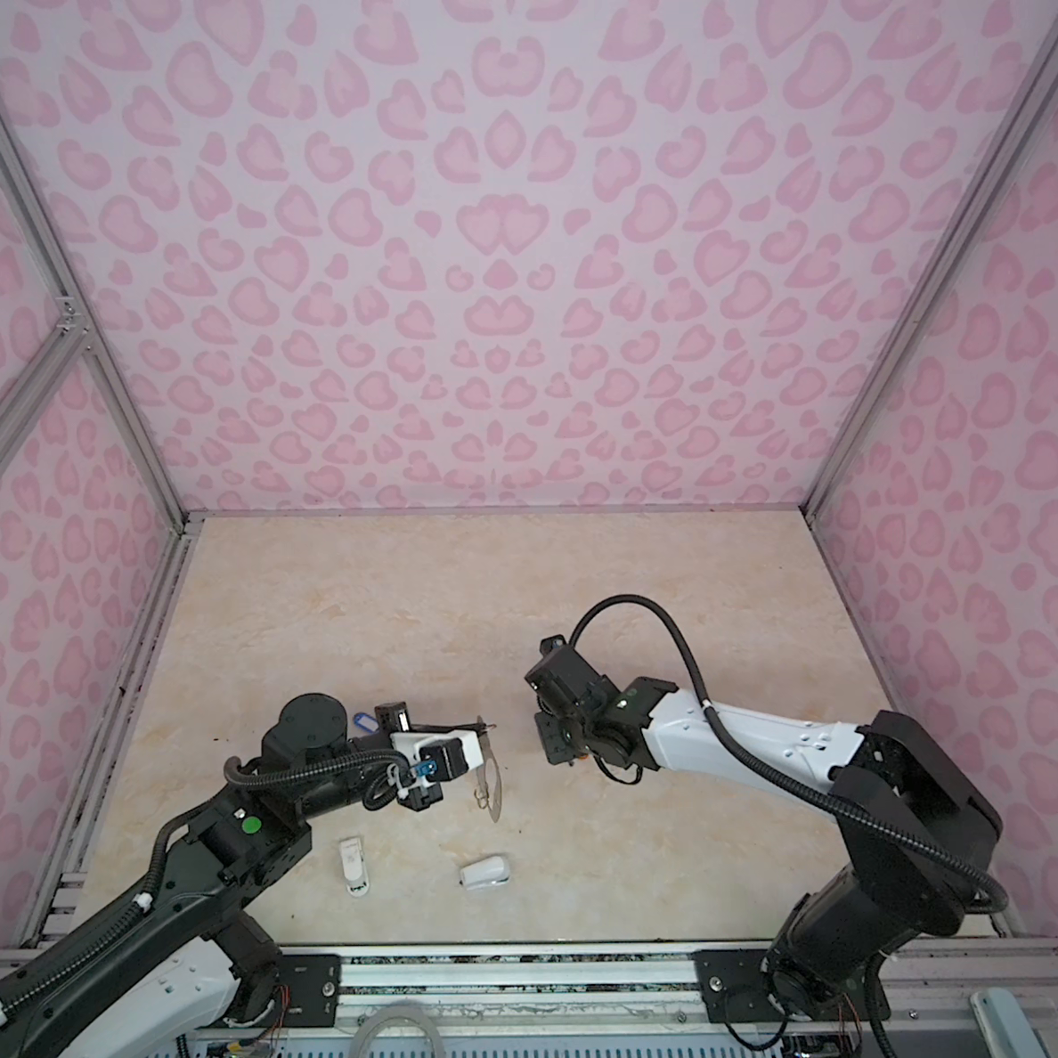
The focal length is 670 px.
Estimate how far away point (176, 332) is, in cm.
98.4
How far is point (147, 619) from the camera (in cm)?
113.5
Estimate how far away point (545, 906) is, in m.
0.81
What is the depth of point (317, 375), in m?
1.04
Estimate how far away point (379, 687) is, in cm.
100.5
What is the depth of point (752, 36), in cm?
73.4
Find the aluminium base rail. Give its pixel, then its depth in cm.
(484, 989), 76.3 cm
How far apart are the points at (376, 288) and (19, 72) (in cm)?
45.1
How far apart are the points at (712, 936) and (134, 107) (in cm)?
118.3
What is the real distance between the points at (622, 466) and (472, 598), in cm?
36.8
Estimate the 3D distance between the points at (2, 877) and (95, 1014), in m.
0.47
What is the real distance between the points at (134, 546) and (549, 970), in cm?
90.7
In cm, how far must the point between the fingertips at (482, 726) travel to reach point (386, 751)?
11.7
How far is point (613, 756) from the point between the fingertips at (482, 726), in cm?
13.6
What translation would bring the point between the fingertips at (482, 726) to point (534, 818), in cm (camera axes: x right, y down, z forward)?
7.5, 16.5, 18.2
